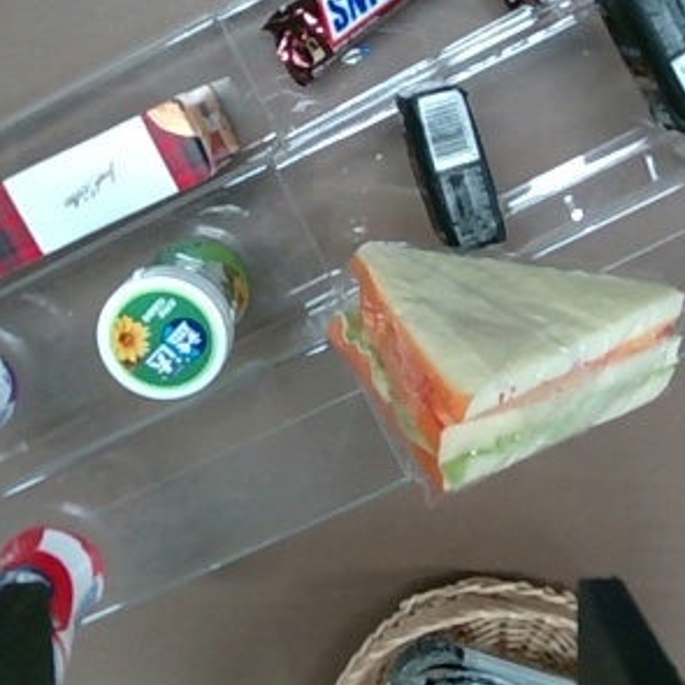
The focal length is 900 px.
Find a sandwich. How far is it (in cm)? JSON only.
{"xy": [491, 361], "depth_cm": 30.3}
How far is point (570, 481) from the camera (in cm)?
57.3
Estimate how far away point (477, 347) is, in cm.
31.0
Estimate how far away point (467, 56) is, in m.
0.51
